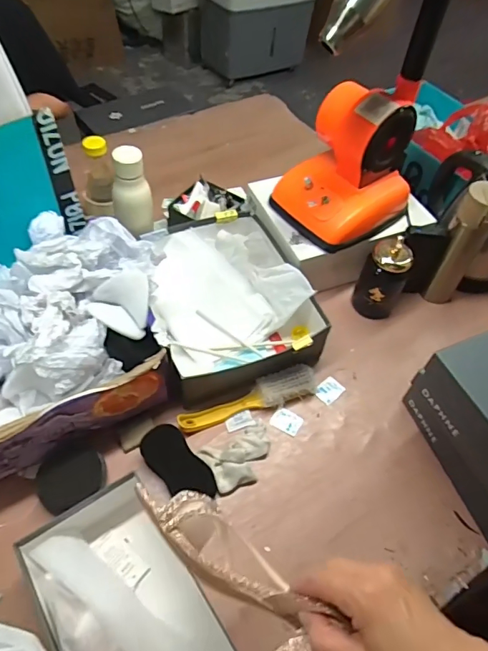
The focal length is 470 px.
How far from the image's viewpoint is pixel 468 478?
25.31 inches

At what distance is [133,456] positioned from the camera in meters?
0.69

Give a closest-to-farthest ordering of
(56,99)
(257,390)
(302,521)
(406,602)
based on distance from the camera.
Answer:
1. (406,602)
2. (302,521)
3. (257,390)
4. (56,99)

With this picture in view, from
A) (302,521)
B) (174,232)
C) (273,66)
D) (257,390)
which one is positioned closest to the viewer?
(302,521)

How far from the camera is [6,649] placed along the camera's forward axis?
38.9 centimetres

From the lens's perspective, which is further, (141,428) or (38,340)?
(141,428)

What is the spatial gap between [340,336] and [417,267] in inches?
7.78

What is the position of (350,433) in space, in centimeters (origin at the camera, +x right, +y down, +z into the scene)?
(16.9, 17.1, 73.6)

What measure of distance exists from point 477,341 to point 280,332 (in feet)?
1.12

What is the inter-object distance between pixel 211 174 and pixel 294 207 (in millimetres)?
350

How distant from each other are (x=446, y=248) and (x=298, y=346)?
0.34 metres

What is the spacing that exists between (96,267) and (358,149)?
1.456 feet

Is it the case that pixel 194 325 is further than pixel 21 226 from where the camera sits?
Yes

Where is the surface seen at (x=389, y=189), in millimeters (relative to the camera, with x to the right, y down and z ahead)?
(253, -237, 812)

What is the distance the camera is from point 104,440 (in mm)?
695

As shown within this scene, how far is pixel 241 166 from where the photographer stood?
1.14m

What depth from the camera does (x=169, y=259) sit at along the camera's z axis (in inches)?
33.12

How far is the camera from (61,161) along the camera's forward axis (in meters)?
0.67

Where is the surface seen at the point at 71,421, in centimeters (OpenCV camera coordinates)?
(-23.1, 12.8, 62.4)

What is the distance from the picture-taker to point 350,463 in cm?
70.4

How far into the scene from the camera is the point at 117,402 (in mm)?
658

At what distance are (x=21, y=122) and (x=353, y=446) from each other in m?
0.65

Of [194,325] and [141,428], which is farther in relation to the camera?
[194,325]
